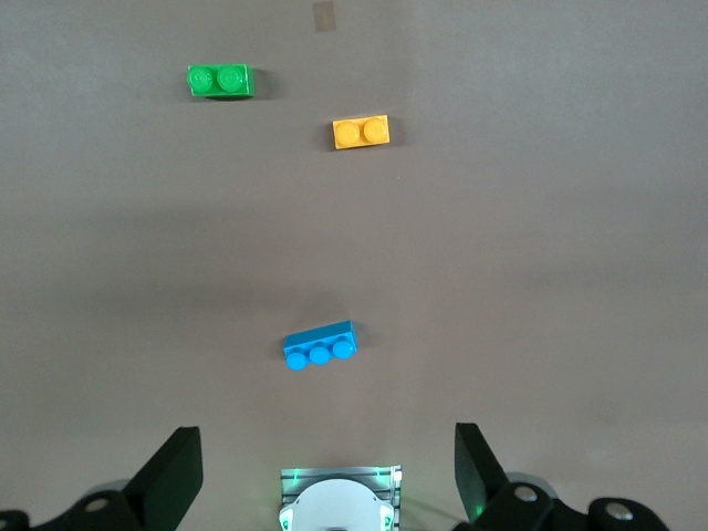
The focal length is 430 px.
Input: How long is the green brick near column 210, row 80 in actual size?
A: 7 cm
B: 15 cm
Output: A: 7 cm
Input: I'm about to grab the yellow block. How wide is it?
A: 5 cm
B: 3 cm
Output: B: 3 cm
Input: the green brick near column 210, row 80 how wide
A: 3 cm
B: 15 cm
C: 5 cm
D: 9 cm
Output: A: 3 cm
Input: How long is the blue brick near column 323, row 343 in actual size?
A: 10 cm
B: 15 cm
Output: A: 10 cm
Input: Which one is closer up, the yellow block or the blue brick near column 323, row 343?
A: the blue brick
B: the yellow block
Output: B: the yellow block
